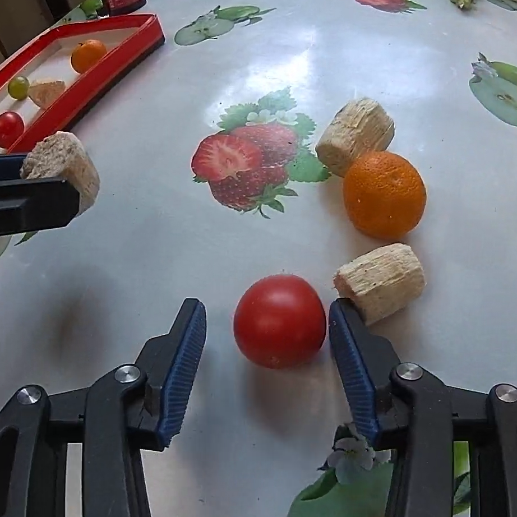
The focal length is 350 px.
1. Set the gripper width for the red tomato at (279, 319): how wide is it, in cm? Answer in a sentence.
Width-wise, the red tomato at (279, 319) comes in at 3.0 centimetres.
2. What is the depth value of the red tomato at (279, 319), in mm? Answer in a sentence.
The red tomato at (279, 319) lies at roughly 102 millimetres from the camera.
